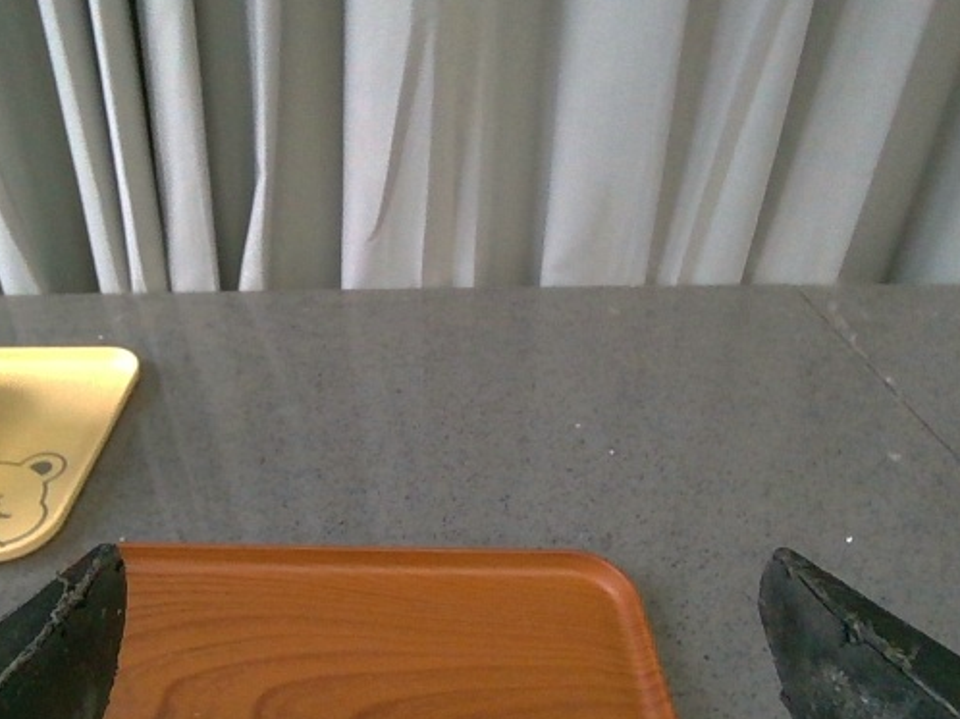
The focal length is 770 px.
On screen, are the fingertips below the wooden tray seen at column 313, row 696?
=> No
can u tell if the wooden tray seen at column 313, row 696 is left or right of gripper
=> Left
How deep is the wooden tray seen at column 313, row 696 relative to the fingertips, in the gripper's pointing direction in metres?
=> 0.164 m
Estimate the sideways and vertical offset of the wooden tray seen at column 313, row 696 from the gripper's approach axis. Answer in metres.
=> Left: 0.040 m; down: 0.231 m
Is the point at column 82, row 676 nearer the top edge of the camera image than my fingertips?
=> No
